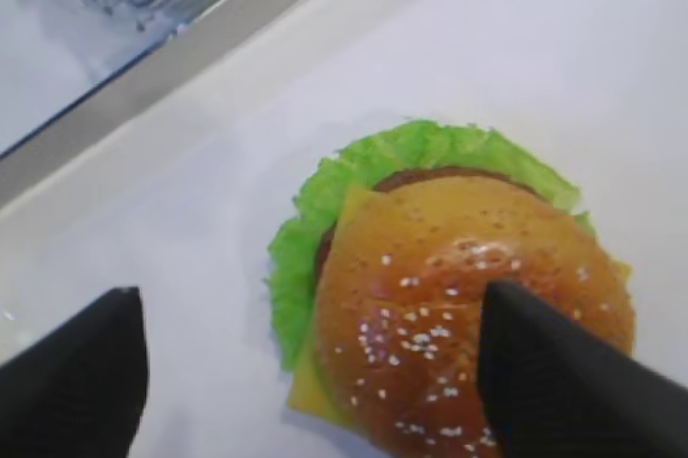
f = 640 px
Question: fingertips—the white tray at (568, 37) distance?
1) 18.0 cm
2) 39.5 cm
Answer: 1

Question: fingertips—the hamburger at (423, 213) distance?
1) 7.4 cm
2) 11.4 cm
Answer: 1

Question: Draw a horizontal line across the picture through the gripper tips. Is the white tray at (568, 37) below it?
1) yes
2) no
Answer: 2

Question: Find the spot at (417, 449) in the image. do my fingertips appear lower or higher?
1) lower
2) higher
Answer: 2

